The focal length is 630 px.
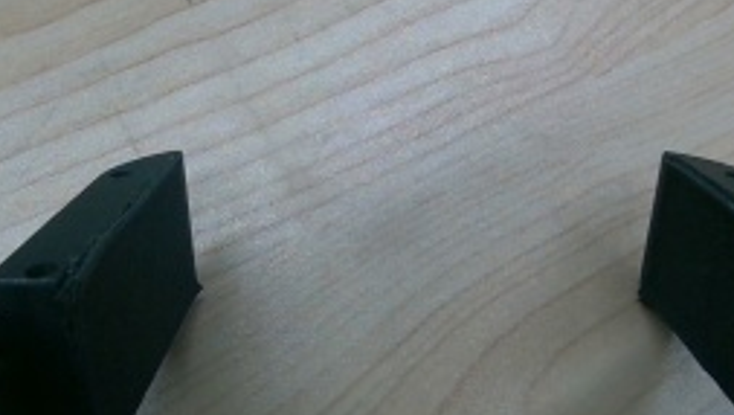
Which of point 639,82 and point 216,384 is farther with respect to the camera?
point 639,82

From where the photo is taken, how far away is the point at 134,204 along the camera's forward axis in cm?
7.3

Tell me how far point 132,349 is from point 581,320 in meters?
0.066

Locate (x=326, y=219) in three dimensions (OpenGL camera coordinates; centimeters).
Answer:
(-0.7, -0.2, -10.6)

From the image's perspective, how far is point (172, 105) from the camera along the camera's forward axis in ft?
0.377

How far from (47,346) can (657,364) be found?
0.273 feet

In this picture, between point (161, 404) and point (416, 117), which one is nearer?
point (161, 404)

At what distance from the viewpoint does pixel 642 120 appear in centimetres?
11.4

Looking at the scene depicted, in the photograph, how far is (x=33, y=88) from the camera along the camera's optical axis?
0.382 ft

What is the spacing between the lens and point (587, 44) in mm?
121

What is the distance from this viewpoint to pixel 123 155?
11.1 cm

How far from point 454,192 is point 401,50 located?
32mm

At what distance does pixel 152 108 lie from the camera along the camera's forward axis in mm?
115

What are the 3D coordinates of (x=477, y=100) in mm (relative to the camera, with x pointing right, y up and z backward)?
(20, 20, -116)

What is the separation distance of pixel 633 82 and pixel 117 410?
102 mm

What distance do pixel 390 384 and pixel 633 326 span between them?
0.039 m

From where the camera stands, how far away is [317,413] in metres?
0.093

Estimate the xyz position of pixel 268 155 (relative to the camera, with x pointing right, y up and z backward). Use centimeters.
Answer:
(-1.7, 0.9, -11.1)

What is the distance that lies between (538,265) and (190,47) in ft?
0.250

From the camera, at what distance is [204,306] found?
0.100 meters

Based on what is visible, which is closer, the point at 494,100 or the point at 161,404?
the point at 161,404
